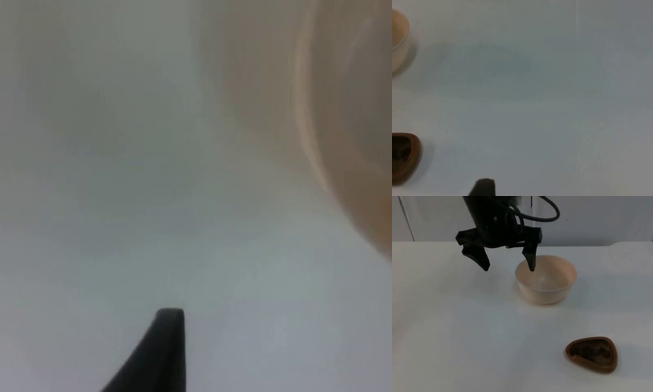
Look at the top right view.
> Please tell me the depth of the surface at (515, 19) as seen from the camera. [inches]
26.4in
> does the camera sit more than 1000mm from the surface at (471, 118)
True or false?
false
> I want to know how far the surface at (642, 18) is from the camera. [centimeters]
67.8cm
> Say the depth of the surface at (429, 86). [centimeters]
53.6cm
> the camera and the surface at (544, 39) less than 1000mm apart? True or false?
true
